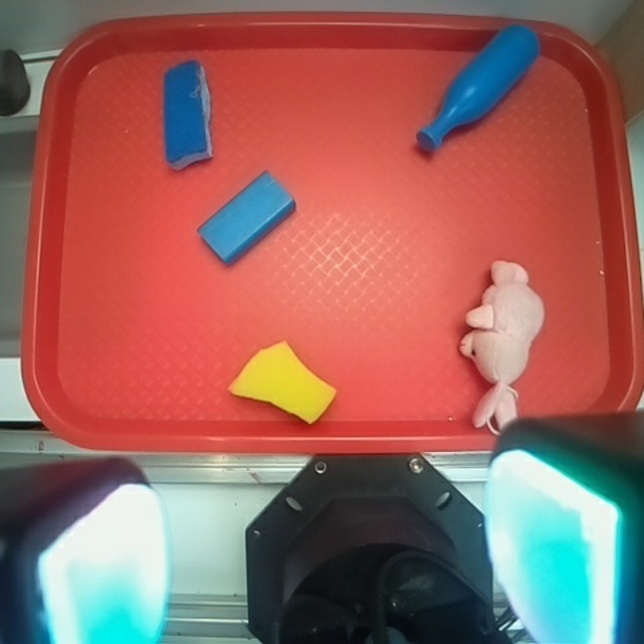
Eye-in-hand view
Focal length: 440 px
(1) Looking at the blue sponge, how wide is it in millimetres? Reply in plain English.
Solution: Around 31 mm across.
